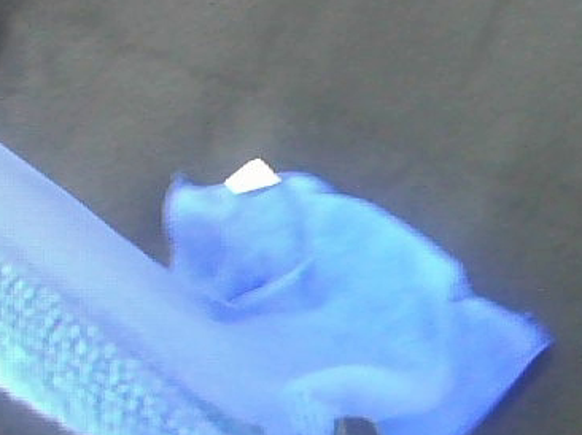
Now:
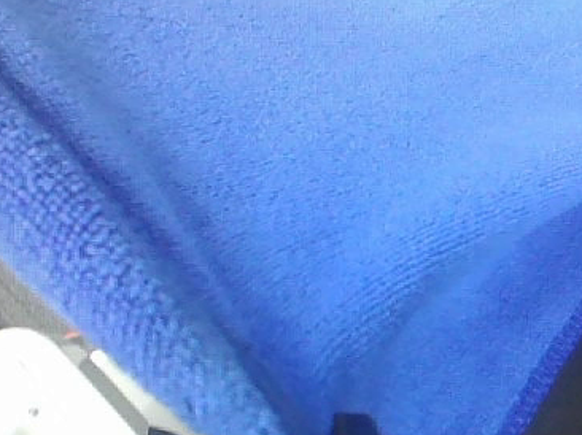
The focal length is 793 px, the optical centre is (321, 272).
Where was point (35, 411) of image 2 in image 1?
out of view
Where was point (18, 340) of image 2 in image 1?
out of view
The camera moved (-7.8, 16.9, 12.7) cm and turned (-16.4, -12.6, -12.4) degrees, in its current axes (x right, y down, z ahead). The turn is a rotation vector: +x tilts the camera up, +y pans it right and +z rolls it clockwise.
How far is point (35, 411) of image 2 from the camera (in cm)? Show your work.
Match in image 1: out of view, so can't triangulate
Depth by eye ~ 65.1 cm
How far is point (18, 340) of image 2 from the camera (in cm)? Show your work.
Match in image 1: out of view, so can't triangulate
Depth by eye ~ 66.4 cm
